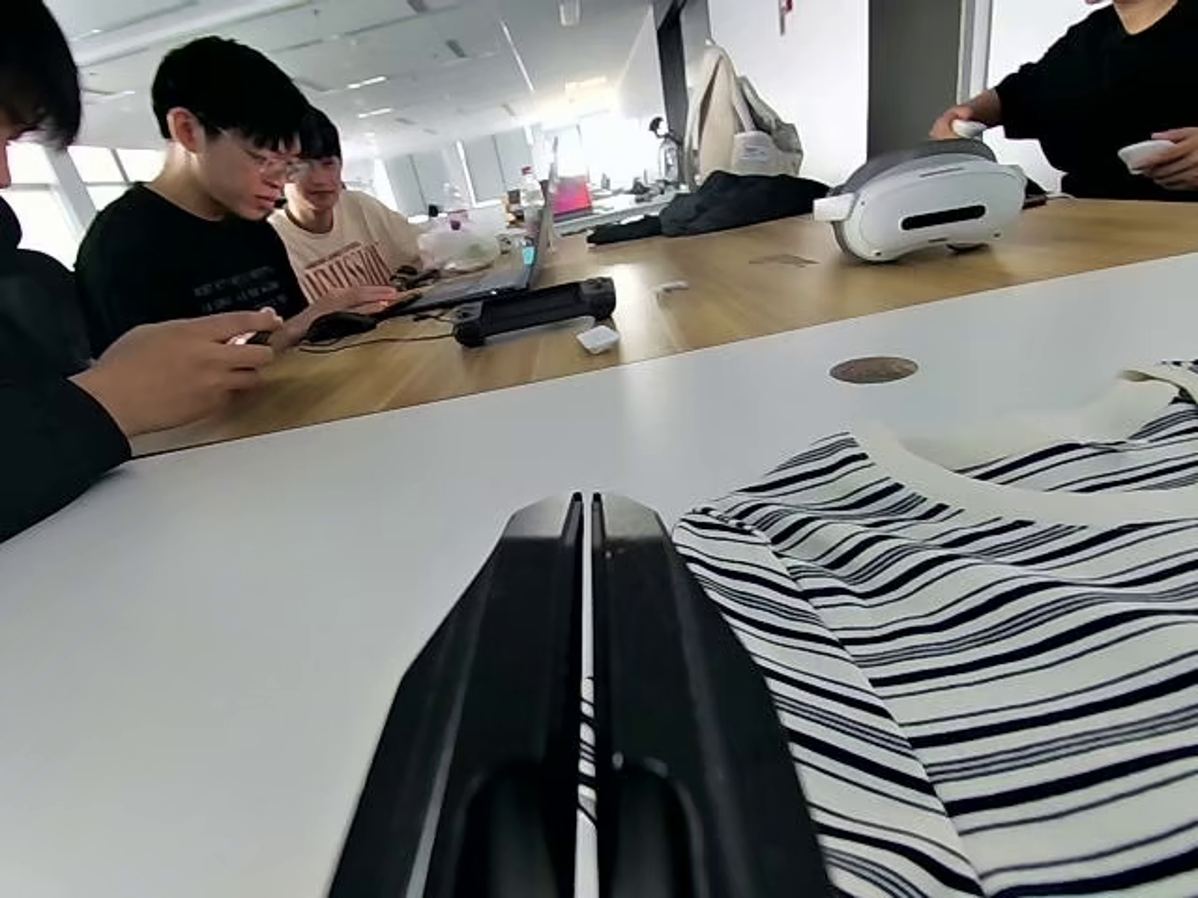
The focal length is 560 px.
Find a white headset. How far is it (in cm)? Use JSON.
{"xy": [925, 195], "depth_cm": 57.7}
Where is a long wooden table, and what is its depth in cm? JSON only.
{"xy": [785, 279], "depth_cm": 61.3}
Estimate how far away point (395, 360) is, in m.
0.64
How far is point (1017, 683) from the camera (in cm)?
15.0
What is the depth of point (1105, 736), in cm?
13.3
